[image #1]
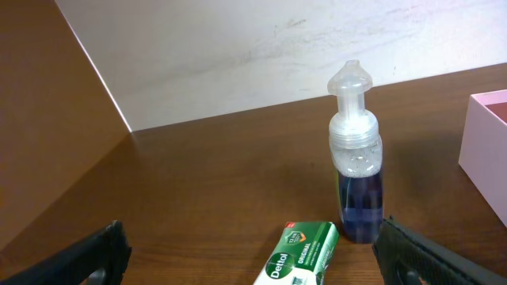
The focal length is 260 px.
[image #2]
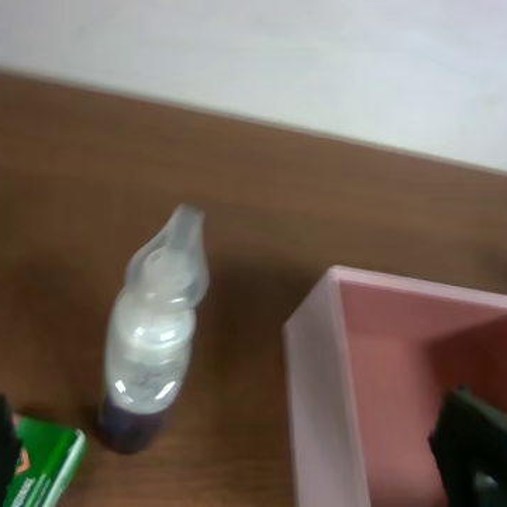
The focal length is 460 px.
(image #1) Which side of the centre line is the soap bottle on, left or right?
right
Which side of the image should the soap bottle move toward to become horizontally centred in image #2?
right
